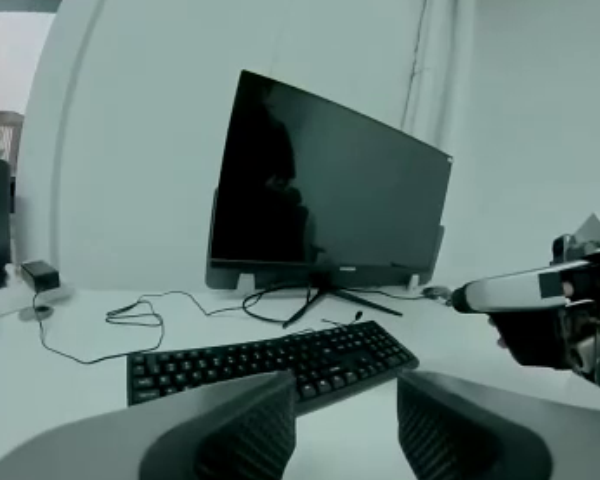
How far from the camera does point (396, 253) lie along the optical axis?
0.671 metres

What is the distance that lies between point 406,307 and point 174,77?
86.8 cm

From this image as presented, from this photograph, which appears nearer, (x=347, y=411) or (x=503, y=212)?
(x=347, y=411)

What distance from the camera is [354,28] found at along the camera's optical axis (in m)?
0.719

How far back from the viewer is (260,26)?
61.1cm

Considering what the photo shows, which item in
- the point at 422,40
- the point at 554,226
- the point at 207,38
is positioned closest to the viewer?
the point at 207,38

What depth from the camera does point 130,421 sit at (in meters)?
0.063

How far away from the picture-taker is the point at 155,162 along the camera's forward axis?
58.9cm

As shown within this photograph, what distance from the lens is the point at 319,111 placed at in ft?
1.660

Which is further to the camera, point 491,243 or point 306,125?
point 491,243

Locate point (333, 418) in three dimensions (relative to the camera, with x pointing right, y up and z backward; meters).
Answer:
(0.037, -0.230, -0.298)

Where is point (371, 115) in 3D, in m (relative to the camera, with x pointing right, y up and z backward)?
(0.235, 0.430, -0.821)

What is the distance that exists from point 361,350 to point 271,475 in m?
0.362

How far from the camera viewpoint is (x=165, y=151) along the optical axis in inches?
23.41

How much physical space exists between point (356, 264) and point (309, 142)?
305 millimetres

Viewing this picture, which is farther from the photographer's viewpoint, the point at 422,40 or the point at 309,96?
the point at 422,40

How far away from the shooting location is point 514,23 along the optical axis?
74.9 centimetres

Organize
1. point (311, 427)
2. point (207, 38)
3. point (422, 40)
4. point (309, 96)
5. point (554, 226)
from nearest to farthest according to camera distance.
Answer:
point (311, 427)
point (309, 96)
point (207, 38)
point (554, 226)
point (422, 40)

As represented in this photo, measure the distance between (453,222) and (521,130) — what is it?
49.4 cm

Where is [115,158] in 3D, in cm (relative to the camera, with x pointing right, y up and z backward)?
(-43.3, 18.5, -55.0)

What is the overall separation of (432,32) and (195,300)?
119.9cm

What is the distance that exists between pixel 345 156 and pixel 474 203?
766mm

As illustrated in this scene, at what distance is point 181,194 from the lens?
2.057 feet
